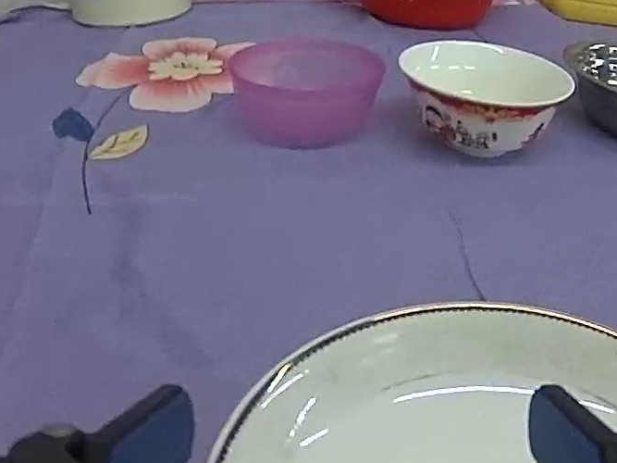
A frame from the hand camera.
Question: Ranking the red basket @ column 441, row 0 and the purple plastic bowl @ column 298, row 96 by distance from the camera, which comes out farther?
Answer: Of the pair the red basket @ column 441, row 0 and the purple plastic bowl @ column 298, row 96, the one farther out is the red basket.

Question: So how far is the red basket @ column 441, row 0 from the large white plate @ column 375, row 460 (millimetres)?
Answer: As the crow flies, the red basket @ column 441, row 0 to the large white plate @ column 375, row 460 is 526 millimetres.

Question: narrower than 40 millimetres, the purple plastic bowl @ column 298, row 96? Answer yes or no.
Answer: no

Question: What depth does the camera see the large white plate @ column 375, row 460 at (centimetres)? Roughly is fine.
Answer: The large white plate @ column 375, row 460 lies at roughly 22 centimetres from the camera.

